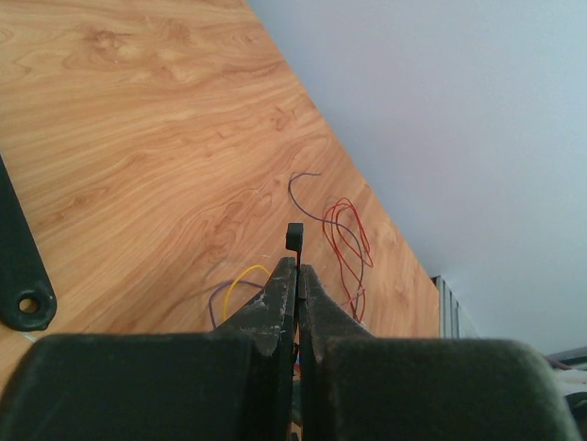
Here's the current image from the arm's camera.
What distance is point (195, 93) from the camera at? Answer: The camera is 37.6cm from point (195, 93).
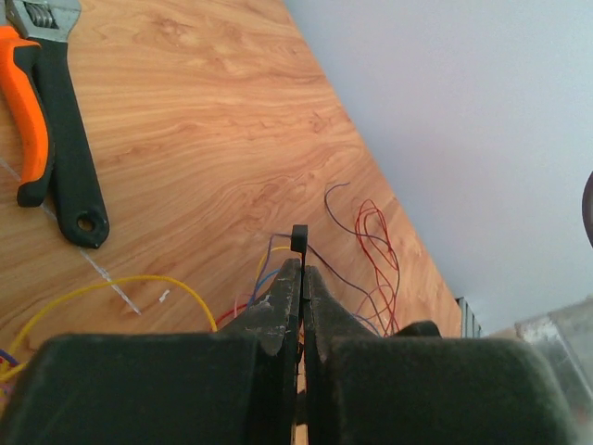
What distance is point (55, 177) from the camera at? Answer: The camera is 18.4cm from point (55, 177).
